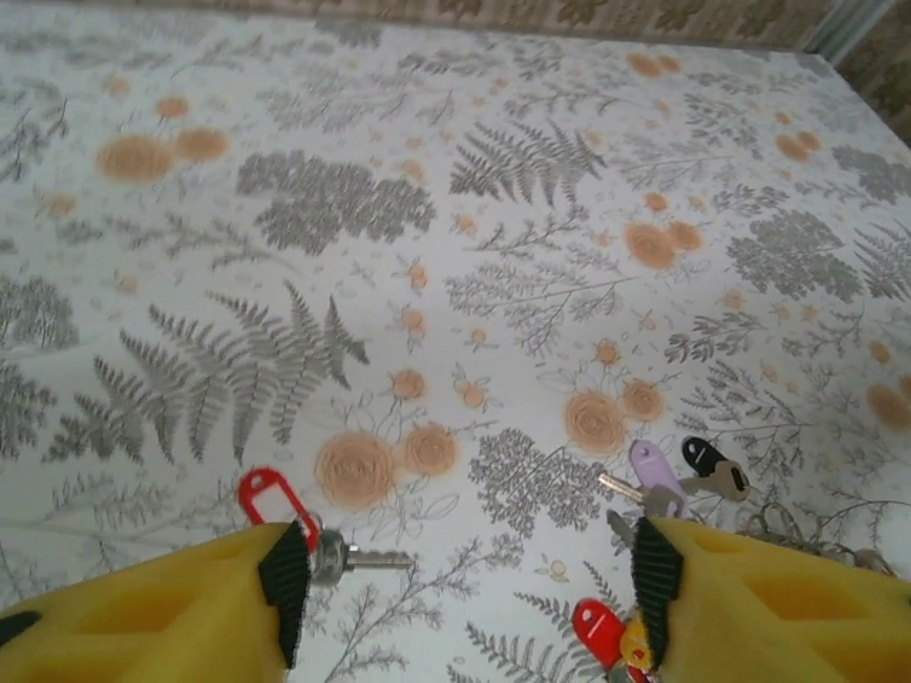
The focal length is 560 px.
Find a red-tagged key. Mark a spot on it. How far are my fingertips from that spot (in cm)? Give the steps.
Where the fingertips would meet: at (471, 545), depth: about 9.4 cm
Red-tagged key: at (599, 629), depth: about 27.4 cm
Forward = object depth - fingertip depth = 27.4 - 9.4 = 18.0 cm
Right of the fingertips: about 6.8 cm
Down from the fingertips: about 10.9 cm
Total distance = sqrt(forward^2 + right^2 + down^2) = sqrt(18.0^2 + 6.8^2 + 10.9^2) = 22.1 cm
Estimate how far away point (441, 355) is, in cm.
33.2
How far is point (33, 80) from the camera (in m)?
0.350
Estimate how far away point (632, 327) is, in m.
0.387
